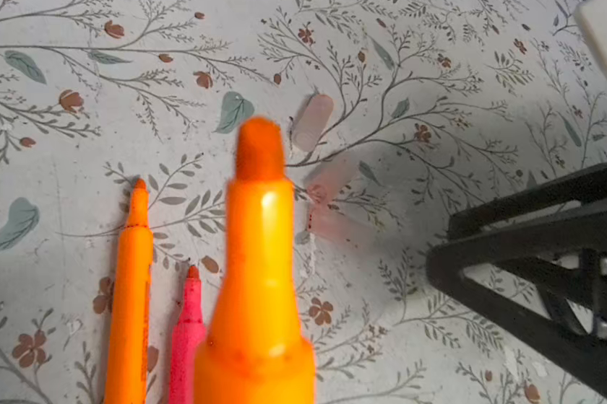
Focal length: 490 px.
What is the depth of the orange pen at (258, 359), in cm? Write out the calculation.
Actual size ≈ 1.4 cm
Edges: (196, 359), (314, 360)
Size in the image = √((314 − 196)² + (360 − 359)²) = 118 px
Distance from the camera = focal length × actual size ÷ size in the image = 490 × 1.4 ÷ 118 = 5.8 cm
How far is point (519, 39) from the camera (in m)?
0.482
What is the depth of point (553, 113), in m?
0.442
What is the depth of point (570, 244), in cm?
17.1
